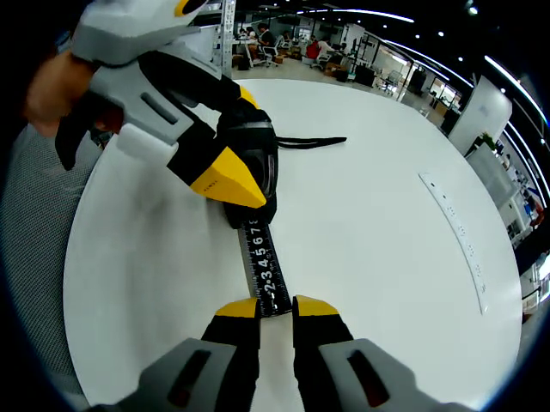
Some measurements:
In camera coordinates, the point at (252, 302) has a depth of 94 mm.
The distance from the camera to the point at (348, 99) is 411 mm.
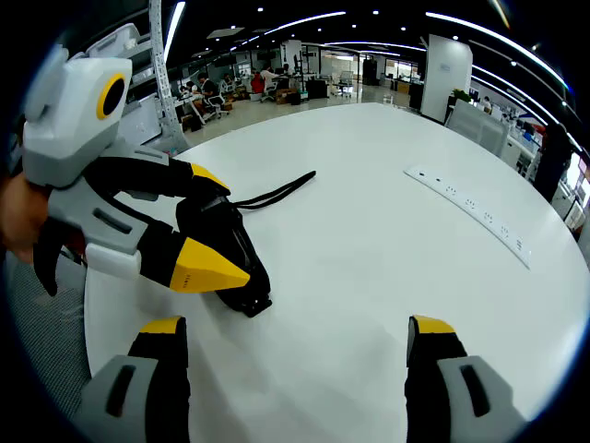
In camera coordinates, the point at (454, 133) has a depth of 511 mm.
The distance from the camera to the point at (364, 266) is 173 mm.
